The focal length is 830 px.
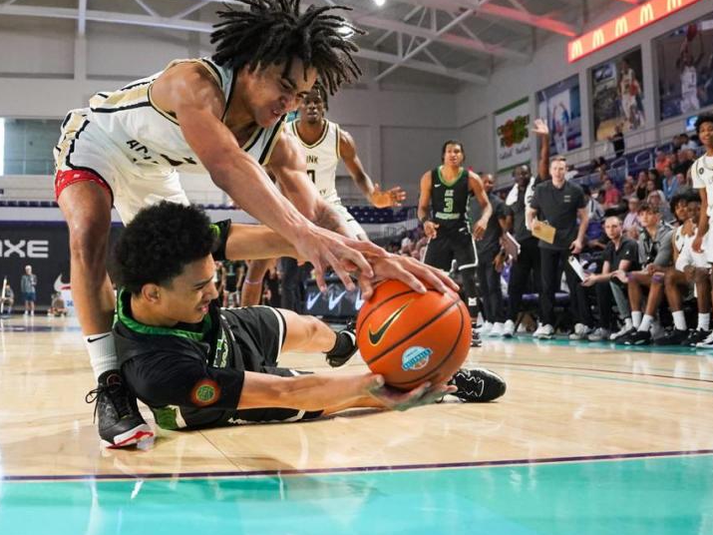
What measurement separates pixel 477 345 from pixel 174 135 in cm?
520

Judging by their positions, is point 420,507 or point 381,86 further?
point 381,86

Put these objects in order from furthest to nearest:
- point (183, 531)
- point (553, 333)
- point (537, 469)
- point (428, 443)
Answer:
point (553, 333), point (428, 443), point (537, 469), point (183, 531)

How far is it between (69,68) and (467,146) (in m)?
12.9

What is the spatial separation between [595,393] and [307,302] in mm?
12613

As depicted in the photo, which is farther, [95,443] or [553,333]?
[553,333]

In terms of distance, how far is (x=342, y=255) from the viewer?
1951 mm

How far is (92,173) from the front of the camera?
10.1ft

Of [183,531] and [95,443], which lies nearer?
[183,531]

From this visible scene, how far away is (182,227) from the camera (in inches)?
93.1

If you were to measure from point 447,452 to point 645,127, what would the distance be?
1818 cm

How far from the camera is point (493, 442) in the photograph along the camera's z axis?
95.5 inches

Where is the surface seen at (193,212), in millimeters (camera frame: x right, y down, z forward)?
(-482, -164, 2479)

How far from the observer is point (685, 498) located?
66.2 inches

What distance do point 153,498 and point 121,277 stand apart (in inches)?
34.2

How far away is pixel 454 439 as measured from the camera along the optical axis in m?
2.49

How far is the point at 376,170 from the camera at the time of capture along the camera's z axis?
28.0 meters

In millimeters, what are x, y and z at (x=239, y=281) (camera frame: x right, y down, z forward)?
(-1451, 180, 10391)

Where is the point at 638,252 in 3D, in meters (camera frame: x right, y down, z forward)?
(2.91, -0.16, 8.49)

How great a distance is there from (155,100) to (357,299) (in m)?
11.1

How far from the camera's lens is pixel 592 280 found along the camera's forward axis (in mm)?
8862

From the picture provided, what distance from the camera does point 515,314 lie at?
1026 cm

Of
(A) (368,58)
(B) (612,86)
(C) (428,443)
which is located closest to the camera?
(C) (428,443)
